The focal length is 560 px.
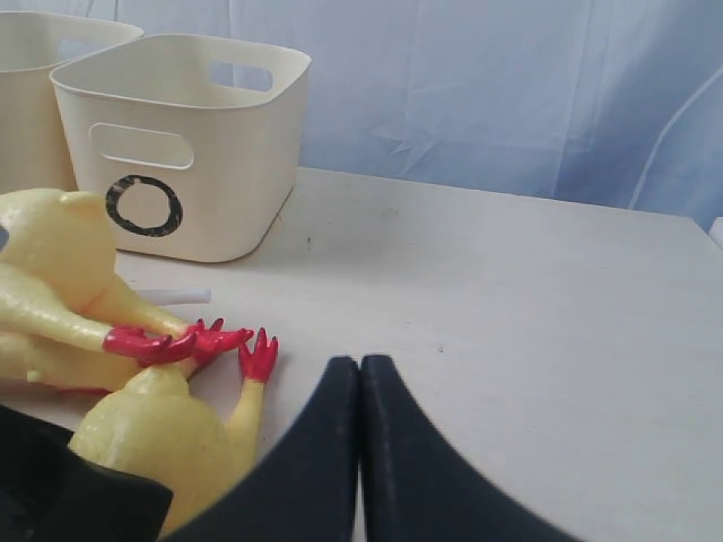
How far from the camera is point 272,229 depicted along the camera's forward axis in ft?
1.832

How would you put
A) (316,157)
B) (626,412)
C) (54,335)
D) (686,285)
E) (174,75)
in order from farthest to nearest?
(316,157), (174,75), (686,285), (626,412), (54,335)

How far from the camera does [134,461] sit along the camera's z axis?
22.8 cm

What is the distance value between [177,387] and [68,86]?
26.6 centimetres

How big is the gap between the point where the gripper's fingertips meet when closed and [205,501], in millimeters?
160

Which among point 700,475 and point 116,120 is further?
point 116,120

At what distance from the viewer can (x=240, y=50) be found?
0.616m

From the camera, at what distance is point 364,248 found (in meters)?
0.546

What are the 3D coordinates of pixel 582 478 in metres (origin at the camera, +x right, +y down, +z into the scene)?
(0.135, 0.140, 0.340)

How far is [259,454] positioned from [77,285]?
0.145 meters

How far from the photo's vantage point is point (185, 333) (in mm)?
345

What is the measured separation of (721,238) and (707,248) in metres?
0.067

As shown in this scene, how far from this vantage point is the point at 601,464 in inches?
13.82

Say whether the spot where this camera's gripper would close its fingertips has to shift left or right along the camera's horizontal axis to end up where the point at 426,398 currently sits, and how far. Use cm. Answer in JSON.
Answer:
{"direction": "right", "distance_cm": 4.6}

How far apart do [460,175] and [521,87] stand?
14.7 cm

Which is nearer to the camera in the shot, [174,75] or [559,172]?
[174,75]

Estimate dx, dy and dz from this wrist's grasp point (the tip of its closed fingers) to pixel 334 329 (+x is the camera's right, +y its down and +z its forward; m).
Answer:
(-0.019, 0.032, 0.315)

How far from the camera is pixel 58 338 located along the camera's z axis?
0.294 m

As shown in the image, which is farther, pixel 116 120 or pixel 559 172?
pixel 559 172

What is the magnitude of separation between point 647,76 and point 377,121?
35.0cm

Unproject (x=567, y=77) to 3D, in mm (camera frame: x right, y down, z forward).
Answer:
(269, -221, 725)

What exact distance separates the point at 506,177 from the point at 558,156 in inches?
2.97

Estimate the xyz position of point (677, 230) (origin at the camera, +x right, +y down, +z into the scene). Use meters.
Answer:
(0.373, -0.020, 0.660)

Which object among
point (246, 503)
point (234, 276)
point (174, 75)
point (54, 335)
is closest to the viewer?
point (246, 503)

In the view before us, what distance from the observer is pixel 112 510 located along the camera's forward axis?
0.191 metres

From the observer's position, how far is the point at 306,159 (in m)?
0.839

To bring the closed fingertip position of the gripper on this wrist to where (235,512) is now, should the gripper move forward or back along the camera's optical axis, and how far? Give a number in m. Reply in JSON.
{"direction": "back", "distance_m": 0.055}
